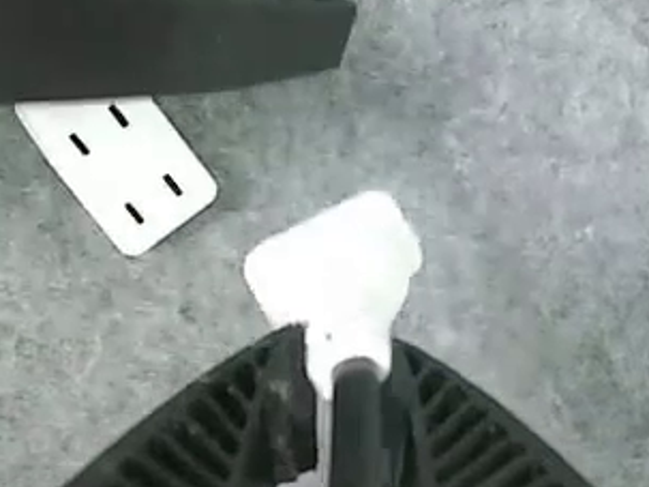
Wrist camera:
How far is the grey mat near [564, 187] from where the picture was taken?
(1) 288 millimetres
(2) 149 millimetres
1
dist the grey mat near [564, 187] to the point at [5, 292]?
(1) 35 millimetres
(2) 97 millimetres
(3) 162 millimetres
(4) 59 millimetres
3
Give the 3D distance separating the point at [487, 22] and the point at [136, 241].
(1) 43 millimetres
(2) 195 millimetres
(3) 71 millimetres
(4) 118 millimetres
4
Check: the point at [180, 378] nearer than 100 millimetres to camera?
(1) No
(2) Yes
1
